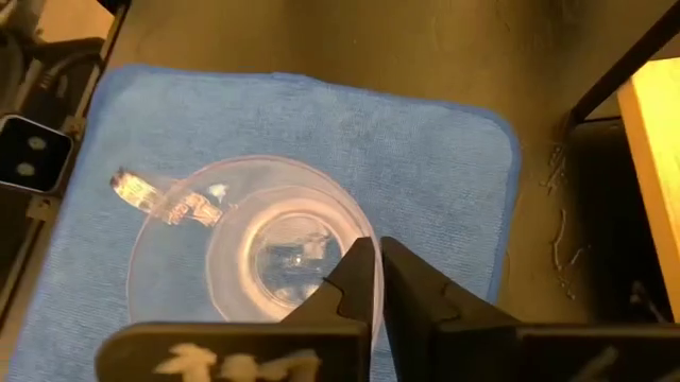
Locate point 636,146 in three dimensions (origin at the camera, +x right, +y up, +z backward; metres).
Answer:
(0.138, 0.021, -0.157)

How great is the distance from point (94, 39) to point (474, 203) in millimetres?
327

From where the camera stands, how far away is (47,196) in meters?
0.239

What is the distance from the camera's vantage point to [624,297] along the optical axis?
0.177 m

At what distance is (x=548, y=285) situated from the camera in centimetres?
18.4

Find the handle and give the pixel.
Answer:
(159, 196)

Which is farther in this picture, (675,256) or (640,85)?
(640,85)

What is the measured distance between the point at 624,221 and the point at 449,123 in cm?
11.0

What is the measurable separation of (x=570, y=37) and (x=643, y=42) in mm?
85

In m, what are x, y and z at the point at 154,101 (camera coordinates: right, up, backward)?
(-0.139, 0.067, -0.251)

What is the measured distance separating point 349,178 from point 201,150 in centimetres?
10.6

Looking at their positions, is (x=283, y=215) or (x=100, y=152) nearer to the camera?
(x=283, y=215)

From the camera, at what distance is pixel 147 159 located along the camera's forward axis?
0.239m

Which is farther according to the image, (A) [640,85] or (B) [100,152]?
(B) [100,152]

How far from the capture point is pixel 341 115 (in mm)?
227

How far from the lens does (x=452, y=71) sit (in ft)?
0.739

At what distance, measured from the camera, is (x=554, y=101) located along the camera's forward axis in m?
0.210

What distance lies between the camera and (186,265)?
5.99 inches
